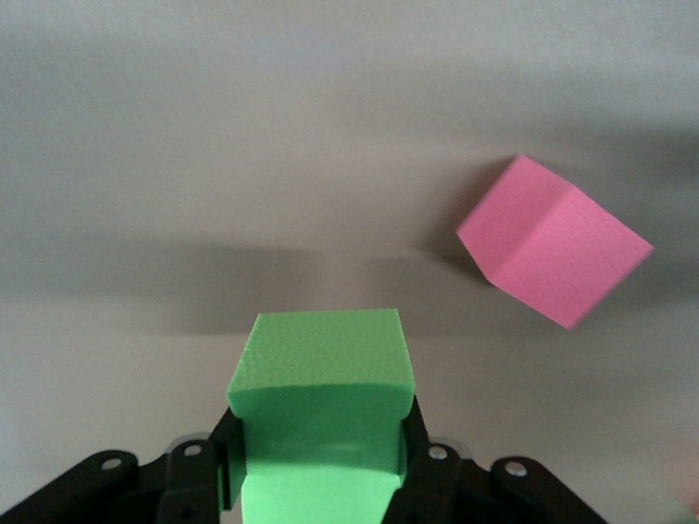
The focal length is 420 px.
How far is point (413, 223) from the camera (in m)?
0.260
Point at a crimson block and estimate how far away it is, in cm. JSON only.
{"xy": [552, 257], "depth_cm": 20.5}
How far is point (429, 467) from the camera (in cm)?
10.8
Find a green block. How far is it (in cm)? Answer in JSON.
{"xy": [322, 372], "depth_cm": 13.7}
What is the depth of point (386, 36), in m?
0.212
